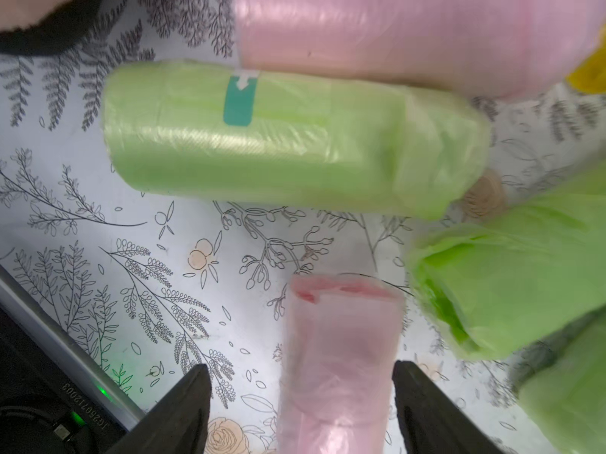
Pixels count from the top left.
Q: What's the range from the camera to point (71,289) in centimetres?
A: 14.5 centimeters
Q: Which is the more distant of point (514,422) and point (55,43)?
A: Point (514,422)
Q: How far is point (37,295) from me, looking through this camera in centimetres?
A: 14.5 centimeters
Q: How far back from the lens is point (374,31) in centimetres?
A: 9.8 centimeters
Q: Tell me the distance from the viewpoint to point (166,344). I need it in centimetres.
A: 14.9 centimeters
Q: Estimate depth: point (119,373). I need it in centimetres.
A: 14.9 centimeters
